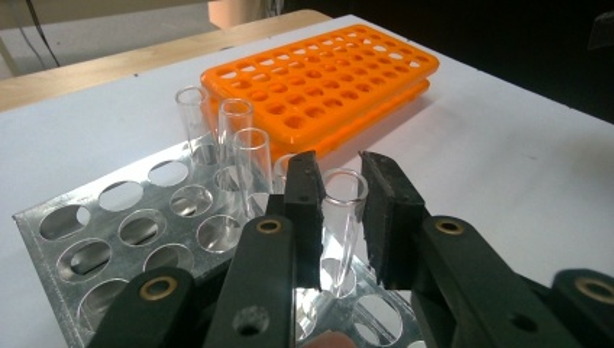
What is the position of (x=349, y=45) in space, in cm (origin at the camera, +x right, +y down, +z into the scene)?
(5.0, -15.0, 36.6)

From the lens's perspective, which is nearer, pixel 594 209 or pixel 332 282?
pixel 332 282

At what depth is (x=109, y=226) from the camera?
13.3 centimetres

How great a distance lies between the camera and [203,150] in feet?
0.556

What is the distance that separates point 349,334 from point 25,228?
0.455 feet

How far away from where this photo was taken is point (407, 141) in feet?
1.060

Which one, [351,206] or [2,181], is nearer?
[351,206]

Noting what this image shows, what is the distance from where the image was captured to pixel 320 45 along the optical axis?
1.142 ft

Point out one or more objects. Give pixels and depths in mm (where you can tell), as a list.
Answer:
- metal rack (109, 247): 127 mm
- clear glass tube (343, 224)
- orange rack (326, 87): 297 mm

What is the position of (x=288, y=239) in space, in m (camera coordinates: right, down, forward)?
(-0.004, 0.015, 0.070)

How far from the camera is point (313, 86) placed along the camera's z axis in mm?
284

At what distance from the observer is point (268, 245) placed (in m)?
0.069

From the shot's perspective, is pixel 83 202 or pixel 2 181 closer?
pixel 83 202

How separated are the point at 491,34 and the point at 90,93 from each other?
1.048m

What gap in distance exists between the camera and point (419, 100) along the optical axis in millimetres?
384

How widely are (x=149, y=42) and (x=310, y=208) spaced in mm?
2159

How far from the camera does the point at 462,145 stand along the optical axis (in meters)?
0.328

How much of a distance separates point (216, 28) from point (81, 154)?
2.097 metres
